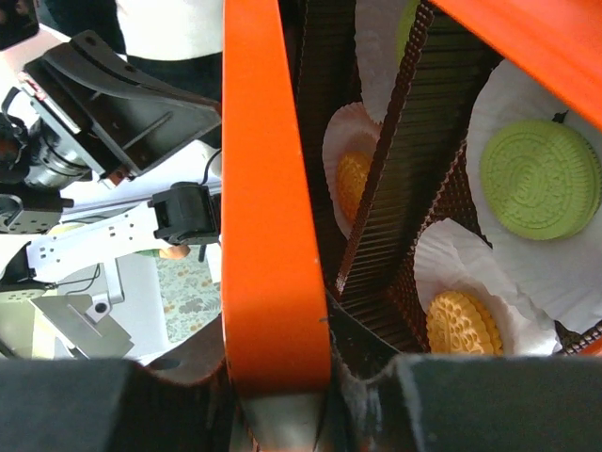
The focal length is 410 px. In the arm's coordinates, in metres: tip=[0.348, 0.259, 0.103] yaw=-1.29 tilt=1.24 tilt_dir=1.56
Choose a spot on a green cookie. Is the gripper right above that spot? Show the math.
Green cookie: pixel (538, 165)
Spot straight below the gripper: (501, 227)
Error right in the image ~ 0.008 m
Error up in the image ~ 0.033 m
Image right, in the arm's axes = (cos(yaw), sin(yaw)) = (cos(-1.29), sin(-1.29)) = (0.277, -0.961)
Image up, in the arm's axes = (-sin(yaw), cos(yaw)) = (0.961, 0.277)
Move = error right * image right + error up * image up = 0.008 * (0.277, -0.961) + 0.033 * (0.961, 0.277) = (0.034, 0.001) m
New position = tip + move = (0.348, 0.259) + (0.034, 0.001) = (0.382, 0.260) m
Length of the move = sqrt(0.034**2 + 0.001**2) = 0.034 m
Lined up (within 0.02 m)? 0.034 >= 0.02, so no
